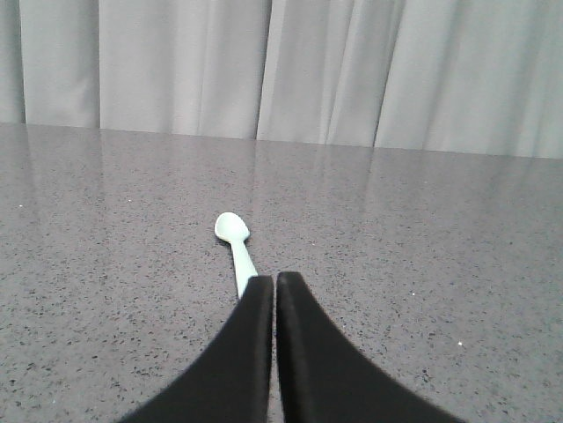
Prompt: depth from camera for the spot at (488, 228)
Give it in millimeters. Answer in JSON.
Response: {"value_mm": 505}

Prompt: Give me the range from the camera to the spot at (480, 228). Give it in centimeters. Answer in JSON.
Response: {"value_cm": 50.2}

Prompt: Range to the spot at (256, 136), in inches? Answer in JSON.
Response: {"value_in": 31.3}

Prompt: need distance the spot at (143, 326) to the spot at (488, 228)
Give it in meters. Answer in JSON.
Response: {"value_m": 0.400}

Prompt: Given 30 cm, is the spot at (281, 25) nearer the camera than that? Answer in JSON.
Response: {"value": false}

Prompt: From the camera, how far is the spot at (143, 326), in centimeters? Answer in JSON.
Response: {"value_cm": 28.9}

